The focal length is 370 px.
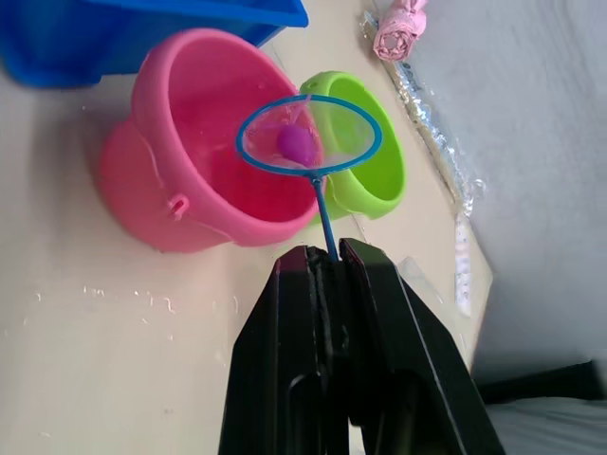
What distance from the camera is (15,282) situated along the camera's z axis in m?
0.191

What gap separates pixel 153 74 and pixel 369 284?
0.508 ft

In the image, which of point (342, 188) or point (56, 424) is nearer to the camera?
point (56, 424)

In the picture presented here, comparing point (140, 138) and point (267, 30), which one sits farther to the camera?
point (267, 30)

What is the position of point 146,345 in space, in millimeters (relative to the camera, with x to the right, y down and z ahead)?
(-99, 76, 232)

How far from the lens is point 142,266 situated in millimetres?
243

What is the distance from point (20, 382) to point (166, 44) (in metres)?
0.183

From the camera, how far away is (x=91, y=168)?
0.762ft

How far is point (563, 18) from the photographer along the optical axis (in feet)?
2.007

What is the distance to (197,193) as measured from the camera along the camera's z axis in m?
0.177

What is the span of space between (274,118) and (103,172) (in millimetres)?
119

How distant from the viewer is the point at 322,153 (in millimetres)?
199

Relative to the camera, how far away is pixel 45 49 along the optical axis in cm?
20.5

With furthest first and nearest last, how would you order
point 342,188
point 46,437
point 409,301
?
point 342,188, point 46,437, point 409,301

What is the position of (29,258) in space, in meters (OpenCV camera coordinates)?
(-0.147, 0.018, 0.198)

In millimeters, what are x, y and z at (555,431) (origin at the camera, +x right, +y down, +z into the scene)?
(534, 441, 780)

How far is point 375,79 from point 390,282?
595 millimetres

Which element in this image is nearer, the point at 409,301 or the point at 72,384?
the point at 409,301

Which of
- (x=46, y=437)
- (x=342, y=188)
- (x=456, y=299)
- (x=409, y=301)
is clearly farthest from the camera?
(x=456, y=299)

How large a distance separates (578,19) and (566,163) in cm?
24.5

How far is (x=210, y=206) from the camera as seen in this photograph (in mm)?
180

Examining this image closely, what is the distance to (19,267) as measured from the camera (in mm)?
194

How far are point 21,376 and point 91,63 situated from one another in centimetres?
18.3
